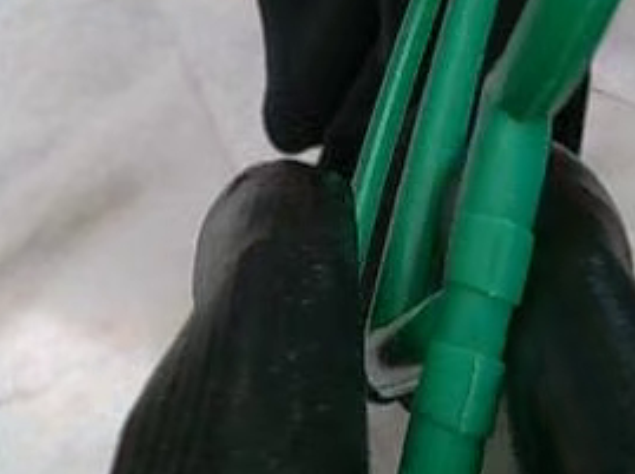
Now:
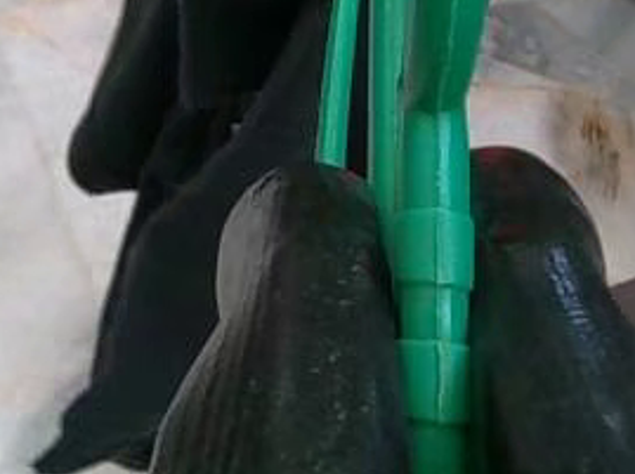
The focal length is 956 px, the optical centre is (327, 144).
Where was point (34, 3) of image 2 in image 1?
out of view
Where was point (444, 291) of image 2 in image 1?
moved
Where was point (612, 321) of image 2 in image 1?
on the gripper
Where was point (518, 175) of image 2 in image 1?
on the gripper
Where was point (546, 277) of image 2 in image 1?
on the gripper
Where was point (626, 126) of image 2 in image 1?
out of view
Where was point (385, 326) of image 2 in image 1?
on the gripper
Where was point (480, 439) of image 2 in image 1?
on the gripper
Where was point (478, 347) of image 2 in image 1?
on the gripper
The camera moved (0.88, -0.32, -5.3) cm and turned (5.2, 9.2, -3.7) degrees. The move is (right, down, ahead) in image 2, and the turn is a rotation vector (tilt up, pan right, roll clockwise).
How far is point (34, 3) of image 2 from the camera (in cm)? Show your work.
In image 1: out of view, so can't triangulate
Estimated depth ≈ 109.6 cm
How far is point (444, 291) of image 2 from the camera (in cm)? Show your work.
In image 1: it moved, so can't triangulate
Estimated depth ≈ 7.2 cm
